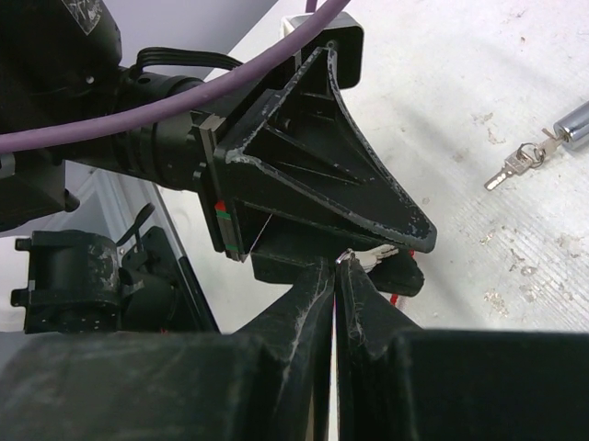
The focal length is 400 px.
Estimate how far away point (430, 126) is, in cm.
36.7
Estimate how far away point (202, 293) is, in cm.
43.7
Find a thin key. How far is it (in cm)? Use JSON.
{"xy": [519, 163], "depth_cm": 31.6}
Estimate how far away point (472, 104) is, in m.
0.353
